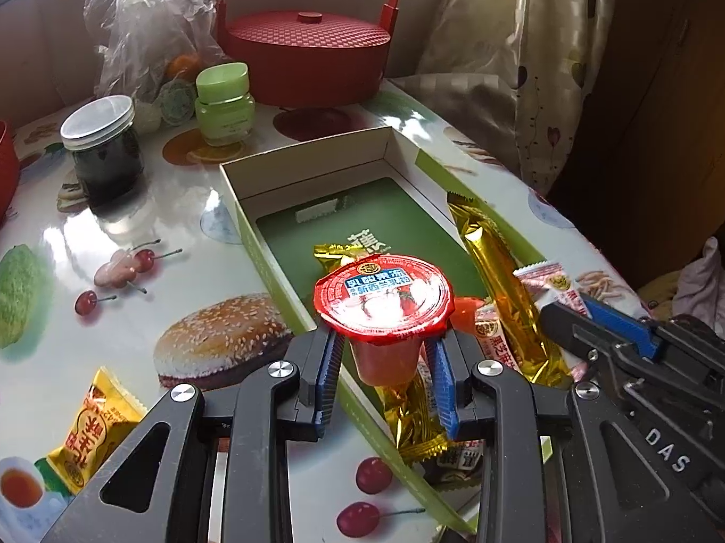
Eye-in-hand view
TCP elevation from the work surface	0.052 m
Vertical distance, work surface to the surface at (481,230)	0.043 m
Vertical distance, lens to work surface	0.167 m
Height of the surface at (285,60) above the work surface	0.055 m
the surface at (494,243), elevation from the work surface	0.042 m
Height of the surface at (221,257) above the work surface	0.000 m
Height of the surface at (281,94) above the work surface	0.015 m
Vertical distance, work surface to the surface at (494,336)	0.020 m
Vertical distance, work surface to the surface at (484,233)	0.042 m
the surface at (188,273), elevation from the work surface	0.000 m
